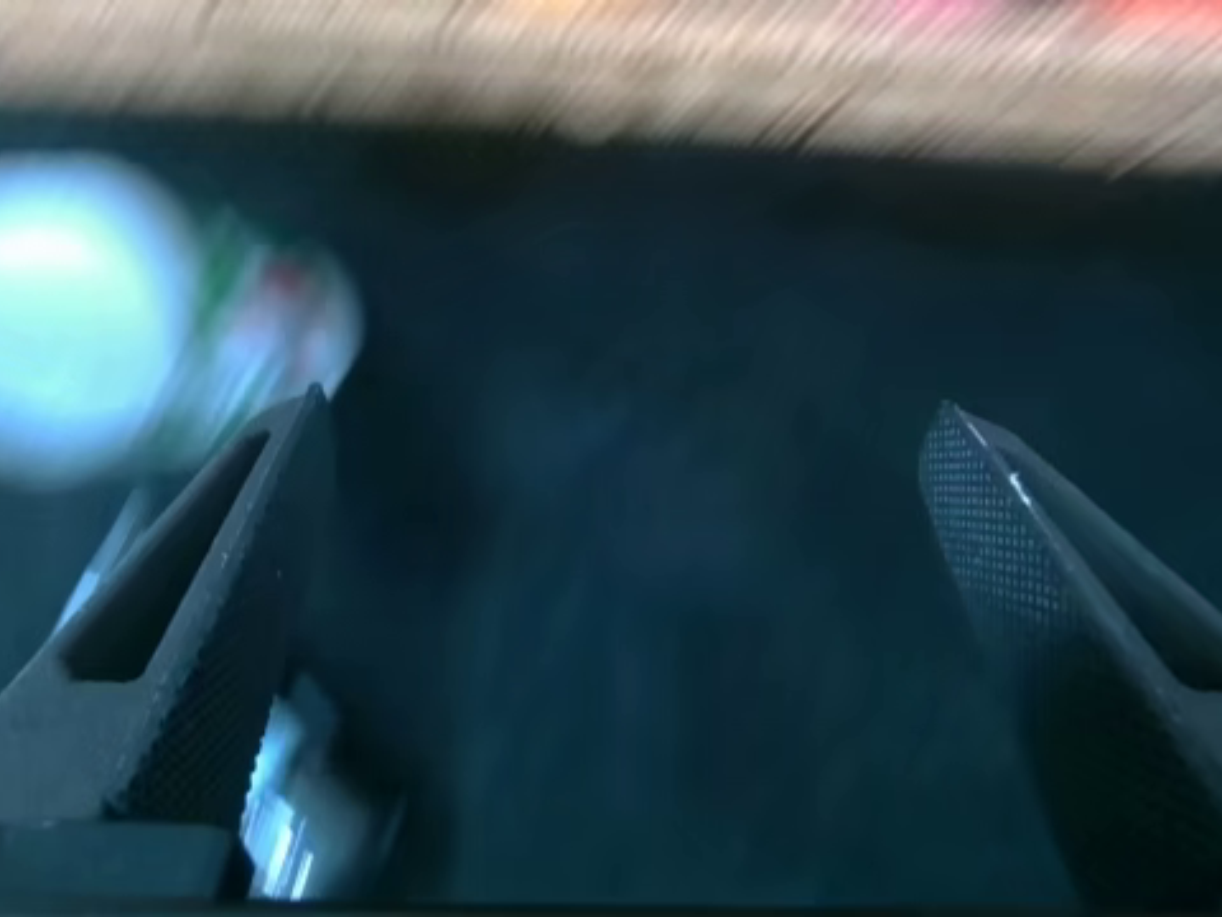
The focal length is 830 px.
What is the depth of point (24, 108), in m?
0.259
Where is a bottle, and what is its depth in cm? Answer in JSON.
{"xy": [98, 322], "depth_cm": 26.2}
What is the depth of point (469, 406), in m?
0.249
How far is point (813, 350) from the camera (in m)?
0.234
